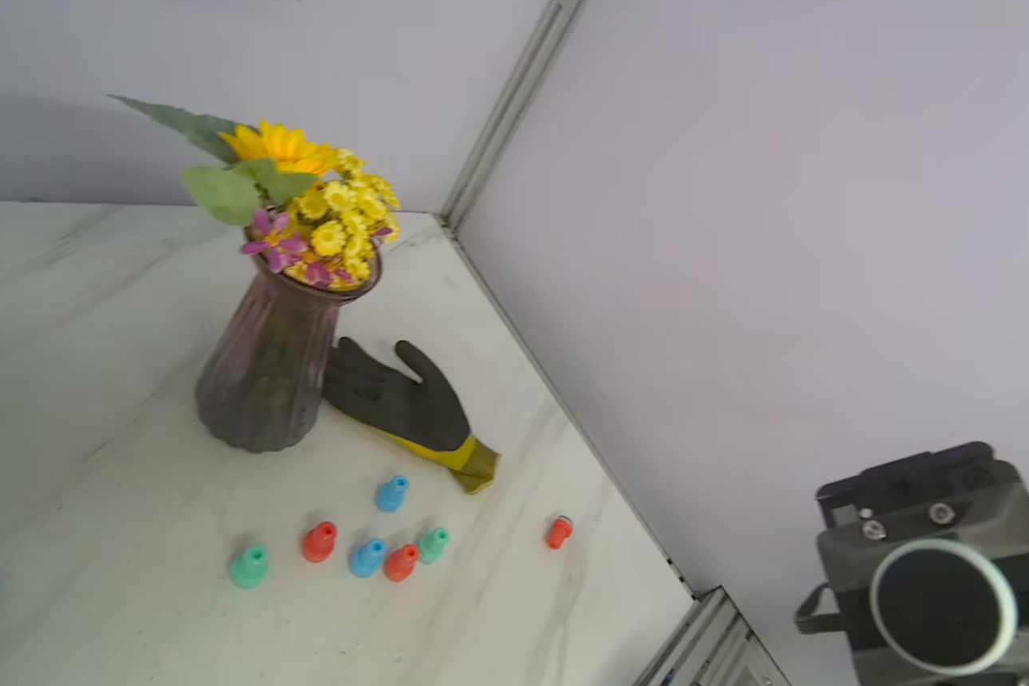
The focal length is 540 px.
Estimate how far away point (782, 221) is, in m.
0.652
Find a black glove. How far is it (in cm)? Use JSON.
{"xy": [415, 413], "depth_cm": 63.0}
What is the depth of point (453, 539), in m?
0.595
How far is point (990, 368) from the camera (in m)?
0.571
